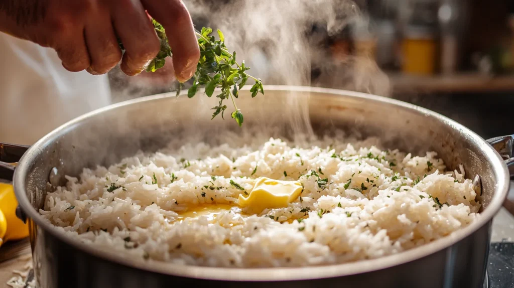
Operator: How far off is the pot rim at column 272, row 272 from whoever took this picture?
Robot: The pot rim at column 272, row 272 sits about 13.0 in away.
